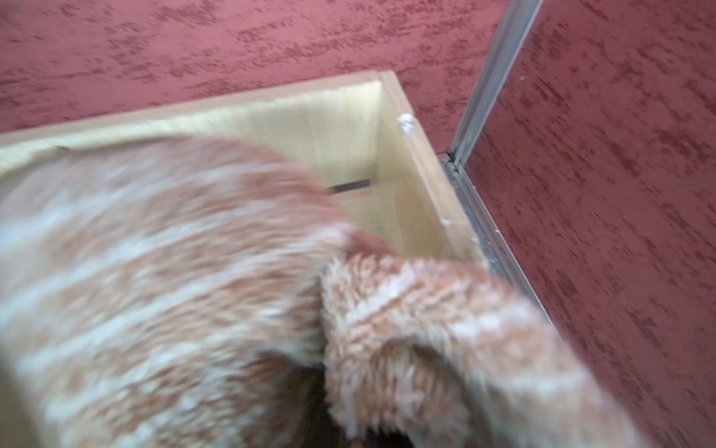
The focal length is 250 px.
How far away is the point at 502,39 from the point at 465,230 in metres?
0.463

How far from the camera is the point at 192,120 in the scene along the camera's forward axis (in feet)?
0.478

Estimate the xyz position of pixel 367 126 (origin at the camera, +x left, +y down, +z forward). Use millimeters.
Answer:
(-9, -61, 176)

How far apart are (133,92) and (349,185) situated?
35.6 centimetres

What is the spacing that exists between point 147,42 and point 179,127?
278mm

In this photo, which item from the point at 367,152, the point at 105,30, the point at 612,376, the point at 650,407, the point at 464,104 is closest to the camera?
the point at 367,152

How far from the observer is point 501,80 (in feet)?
1.504

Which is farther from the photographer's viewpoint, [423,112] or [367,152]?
[423,112]

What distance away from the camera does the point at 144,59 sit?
1.073ft

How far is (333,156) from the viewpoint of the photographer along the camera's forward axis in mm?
191

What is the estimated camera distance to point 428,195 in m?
0.115

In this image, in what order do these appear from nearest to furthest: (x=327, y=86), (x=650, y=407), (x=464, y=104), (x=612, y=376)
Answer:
(x=327, y=86) → (x=650, y=407) → (x=612, y=376) → (x=464, y=104)

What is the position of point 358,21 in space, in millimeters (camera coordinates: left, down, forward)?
(-7, -261, 355)

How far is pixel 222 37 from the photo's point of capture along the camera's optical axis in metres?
0.329

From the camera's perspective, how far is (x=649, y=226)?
298 millimetres

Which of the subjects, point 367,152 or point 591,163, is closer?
point 367,152

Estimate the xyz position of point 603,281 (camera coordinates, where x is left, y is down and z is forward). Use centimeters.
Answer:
(-36.4, 8.4, 36.4)

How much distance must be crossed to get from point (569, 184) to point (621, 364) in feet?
0.832

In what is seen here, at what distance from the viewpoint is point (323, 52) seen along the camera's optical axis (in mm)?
377

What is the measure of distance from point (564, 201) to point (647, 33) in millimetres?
207

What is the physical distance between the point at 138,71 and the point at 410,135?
16.01 inches

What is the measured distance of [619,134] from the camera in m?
0.307

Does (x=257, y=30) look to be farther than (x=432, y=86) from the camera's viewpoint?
No
